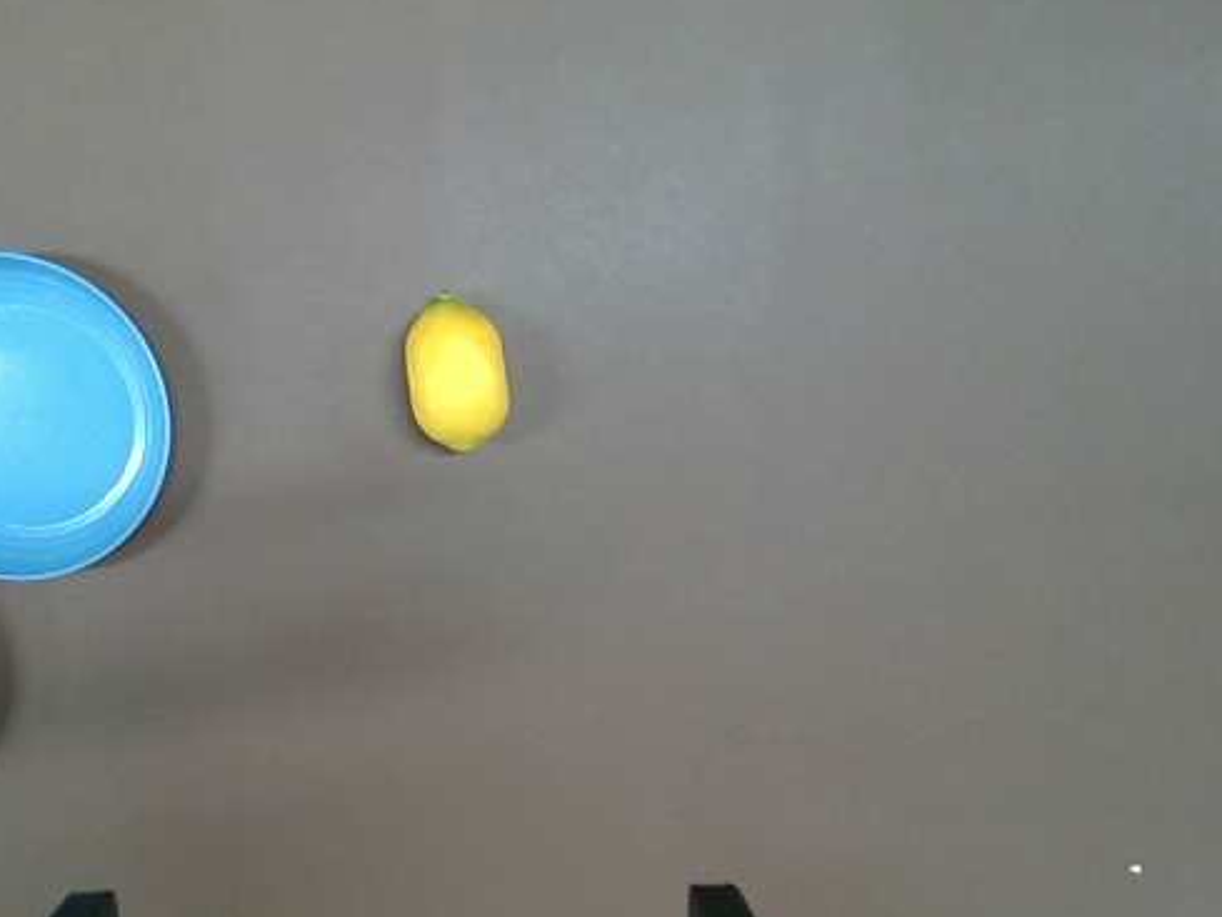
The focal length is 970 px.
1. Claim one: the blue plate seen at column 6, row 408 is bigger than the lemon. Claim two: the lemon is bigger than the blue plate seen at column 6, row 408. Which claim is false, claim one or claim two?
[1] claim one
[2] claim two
2
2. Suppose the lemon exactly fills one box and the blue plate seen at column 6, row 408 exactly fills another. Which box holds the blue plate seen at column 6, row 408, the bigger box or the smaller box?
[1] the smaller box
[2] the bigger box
2
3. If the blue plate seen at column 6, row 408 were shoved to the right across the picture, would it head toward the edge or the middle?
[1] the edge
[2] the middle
2
